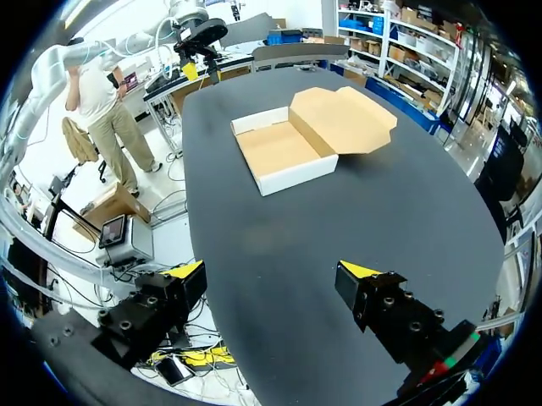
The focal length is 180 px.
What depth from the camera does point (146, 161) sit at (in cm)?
139.3

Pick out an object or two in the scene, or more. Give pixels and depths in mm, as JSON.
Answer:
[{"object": "box", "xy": [284, 152], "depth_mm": 342}]

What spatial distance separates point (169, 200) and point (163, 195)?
4.56 inches

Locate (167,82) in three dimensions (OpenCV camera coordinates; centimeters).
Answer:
(-85.2, -97.5, 100.0)

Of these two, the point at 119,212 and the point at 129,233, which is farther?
the point at 119,212

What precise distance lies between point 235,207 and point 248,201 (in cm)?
2.4

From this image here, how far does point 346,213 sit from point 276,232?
113mm

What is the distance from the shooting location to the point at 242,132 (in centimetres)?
39.0

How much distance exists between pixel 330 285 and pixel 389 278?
0.496 ft

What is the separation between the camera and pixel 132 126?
1039 millimetres

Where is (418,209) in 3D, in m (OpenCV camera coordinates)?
(0.269, 0.011, 0.248)

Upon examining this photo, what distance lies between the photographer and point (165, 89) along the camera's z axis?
3.275ft

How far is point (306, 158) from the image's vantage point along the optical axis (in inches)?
12.90

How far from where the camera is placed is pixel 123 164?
1.12 meters

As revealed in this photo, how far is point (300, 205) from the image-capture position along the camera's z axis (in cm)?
27.5

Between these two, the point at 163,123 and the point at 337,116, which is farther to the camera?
the point at 163,123

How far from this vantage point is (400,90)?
5.312 ft

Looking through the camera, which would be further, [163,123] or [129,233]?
[163,123]
